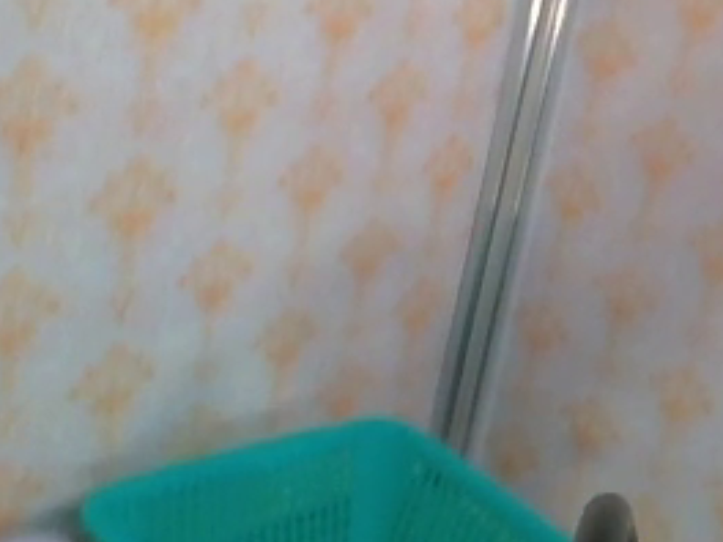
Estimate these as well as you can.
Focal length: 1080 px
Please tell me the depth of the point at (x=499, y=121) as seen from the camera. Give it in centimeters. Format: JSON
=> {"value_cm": 89.5}
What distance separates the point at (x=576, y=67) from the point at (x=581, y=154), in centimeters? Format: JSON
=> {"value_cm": 7.2}
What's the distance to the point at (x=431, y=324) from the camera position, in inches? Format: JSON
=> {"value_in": 37.3}
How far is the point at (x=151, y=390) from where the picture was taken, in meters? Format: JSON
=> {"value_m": 0.759}
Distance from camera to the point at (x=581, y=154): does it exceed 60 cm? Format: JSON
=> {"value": true}
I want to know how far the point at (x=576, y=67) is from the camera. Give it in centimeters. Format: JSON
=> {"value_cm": 86.5}
